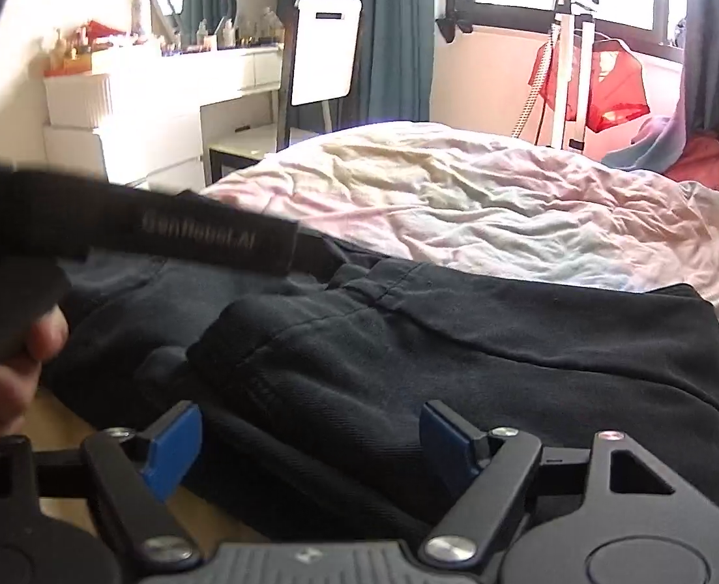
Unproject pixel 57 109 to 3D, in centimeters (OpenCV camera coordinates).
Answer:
(-91.4, -57.2, 121.1)

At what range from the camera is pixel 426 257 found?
482 millimetres

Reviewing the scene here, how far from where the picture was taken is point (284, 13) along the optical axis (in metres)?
2.009

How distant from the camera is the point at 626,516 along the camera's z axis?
0.197 feet

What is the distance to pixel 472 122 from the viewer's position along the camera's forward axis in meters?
1.875

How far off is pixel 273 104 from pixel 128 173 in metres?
1.082

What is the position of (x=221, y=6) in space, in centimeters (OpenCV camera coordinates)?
(-53.6, -117.6, 168.8)

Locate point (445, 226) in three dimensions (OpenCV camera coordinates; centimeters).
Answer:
(9.9, -7.5, 54.9)

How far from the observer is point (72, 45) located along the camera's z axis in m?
1.200

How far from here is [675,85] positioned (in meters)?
1.318

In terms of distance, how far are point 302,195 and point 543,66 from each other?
1039 mm

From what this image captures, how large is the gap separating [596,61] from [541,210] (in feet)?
3.317

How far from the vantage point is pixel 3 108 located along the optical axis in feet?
3.795

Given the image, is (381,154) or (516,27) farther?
(516,27)

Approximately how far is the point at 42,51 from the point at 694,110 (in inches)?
82.52

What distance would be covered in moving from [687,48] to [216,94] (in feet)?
5.008

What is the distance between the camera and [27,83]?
119.5 centimetres

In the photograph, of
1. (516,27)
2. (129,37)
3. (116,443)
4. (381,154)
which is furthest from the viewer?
(516,27)

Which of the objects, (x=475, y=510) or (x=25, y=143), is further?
(x=25, y=143)

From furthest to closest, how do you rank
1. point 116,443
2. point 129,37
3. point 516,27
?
point 516,27
point 129,37
point 116,443

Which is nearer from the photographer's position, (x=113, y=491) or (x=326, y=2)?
(x=113, y=491)

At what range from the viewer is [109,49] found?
1.096m

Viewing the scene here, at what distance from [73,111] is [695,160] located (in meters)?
1.857
